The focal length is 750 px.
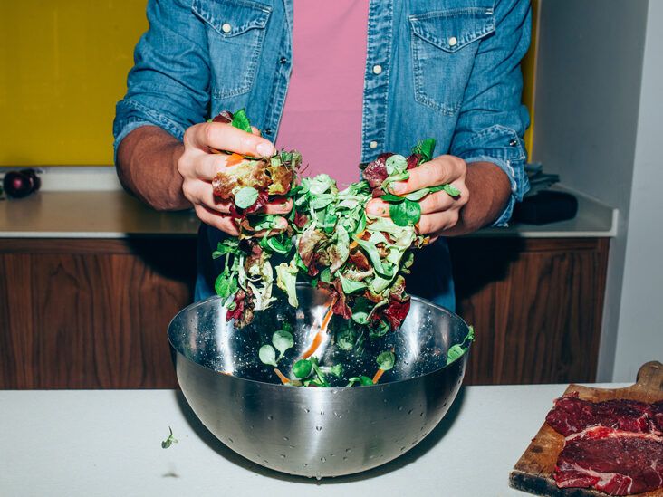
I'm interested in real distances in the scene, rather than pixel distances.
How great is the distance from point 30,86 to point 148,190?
1.72 metres

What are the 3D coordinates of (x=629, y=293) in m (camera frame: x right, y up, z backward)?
(0.85, -0.13, -2.14)

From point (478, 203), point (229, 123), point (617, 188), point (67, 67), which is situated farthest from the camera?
point (67, 67)

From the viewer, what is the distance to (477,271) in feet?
7.41

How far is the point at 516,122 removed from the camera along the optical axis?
1363mm

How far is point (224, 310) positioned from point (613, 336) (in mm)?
1503

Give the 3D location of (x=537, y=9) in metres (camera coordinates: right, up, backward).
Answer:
(0.77, 0.89, -2.80)

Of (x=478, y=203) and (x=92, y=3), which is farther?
(x=92, y=3)

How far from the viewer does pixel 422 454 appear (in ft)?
3.17

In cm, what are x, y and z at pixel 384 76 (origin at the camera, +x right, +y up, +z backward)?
(9, 30, -131)

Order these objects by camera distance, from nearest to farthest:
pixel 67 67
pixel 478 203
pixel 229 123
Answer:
pixel 229 123
pixel 478 203
pixel 67 67

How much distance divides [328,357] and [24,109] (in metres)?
1.98

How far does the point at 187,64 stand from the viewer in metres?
1.30

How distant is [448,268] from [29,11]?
186cm

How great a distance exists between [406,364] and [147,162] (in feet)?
1.65

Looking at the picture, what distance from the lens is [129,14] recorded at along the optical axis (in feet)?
8.45

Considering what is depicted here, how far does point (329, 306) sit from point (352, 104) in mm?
401

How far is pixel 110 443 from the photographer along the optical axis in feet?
3.23

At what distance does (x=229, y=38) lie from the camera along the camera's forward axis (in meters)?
1.31

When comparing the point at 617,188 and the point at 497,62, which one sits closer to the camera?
the point at 497,62

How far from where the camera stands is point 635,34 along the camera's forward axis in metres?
2.05

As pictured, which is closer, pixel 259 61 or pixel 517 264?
pixel 259 61

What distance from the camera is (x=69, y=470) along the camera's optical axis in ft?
3.01
